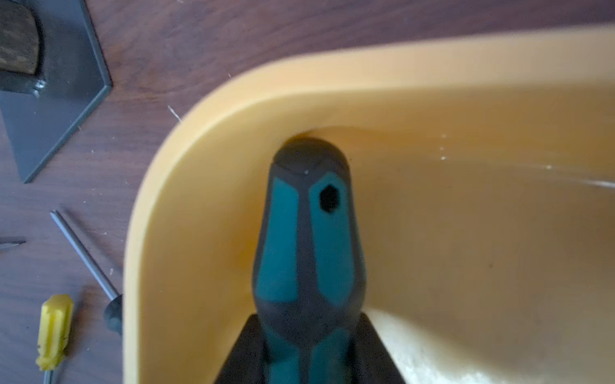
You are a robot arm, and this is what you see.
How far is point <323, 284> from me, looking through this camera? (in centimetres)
About 6.8 centimetres.
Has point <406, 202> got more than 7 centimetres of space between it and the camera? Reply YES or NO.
YES.
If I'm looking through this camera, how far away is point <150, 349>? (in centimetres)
About 7.4 centimetres.
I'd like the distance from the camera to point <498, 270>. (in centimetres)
About 9.3 centimetres.
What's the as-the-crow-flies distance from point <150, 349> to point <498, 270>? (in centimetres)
About 10.7 centimetres.
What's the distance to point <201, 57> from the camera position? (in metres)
About 0.134 metres.
